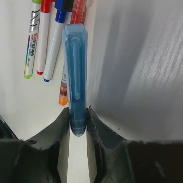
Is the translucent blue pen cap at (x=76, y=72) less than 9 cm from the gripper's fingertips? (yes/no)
yes
